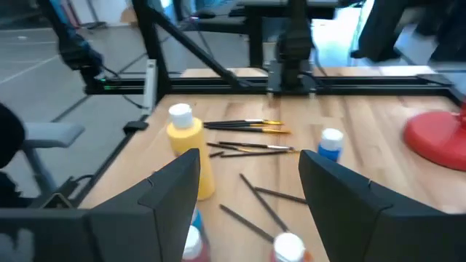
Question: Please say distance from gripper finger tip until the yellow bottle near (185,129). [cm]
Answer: around 21.4 centimetres

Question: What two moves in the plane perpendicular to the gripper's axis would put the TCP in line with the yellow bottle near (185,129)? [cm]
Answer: 7.1 centimetres left, 5.1 centimetres down

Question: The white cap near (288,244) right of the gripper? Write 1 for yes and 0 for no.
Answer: 1

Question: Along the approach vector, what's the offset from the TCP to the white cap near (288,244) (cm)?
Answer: around 7.1 centimetres

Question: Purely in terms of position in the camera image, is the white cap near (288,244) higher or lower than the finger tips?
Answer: lower

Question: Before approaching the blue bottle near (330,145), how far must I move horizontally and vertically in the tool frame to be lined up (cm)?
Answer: 13.0 centimetres right, 8.0 centimetres down

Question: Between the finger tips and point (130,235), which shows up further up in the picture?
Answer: the finger tips

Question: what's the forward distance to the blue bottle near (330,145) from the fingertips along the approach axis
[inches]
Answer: around 8.3 inches

